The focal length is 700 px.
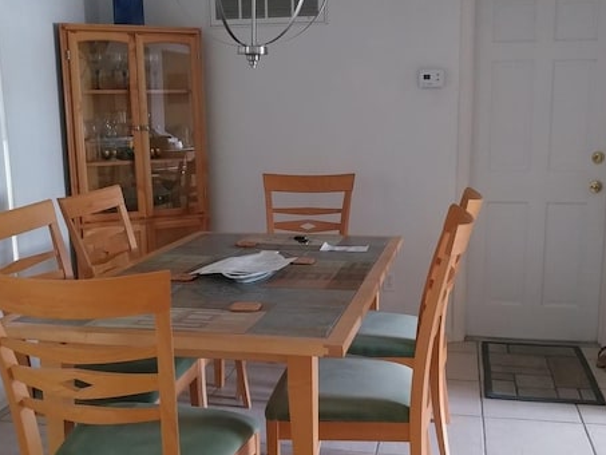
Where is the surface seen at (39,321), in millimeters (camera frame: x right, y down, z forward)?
(-661, 237, 1757)

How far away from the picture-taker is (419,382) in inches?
76.0

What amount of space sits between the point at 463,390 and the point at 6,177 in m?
2.27

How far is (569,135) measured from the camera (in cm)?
363

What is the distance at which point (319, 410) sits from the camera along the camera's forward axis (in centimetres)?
190

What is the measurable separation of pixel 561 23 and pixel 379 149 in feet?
3.62

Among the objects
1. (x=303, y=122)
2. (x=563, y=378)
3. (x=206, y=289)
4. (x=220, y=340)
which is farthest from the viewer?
(x=303, y=122)

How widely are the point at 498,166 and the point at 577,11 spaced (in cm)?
85

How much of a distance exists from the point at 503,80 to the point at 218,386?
2126 mm

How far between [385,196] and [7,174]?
6.16 ft

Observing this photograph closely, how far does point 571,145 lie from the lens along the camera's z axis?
3.64m

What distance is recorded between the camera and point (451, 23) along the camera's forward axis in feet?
11.8

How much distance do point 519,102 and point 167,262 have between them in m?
2.14

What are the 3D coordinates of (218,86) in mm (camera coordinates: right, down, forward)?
(-466, -780, 3924)

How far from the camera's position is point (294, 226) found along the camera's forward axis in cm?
342

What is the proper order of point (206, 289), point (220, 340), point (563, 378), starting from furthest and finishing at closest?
point (563, 378) → point (206, 289) → point (220, 340)

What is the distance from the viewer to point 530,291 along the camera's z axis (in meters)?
3.80

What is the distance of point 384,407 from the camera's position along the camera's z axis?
1.92m

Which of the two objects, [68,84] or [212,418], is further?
[68,84]

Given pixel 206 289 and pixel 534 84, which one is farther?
pixel 534 84

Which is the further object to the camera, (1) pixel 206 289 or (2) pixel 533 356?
(2) pixel 533 356

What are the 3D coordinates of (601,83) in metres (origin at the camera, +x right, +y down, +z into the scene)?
(1.52, -0.73, 3.56)

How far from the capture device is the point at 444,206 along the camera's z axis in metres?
3.72
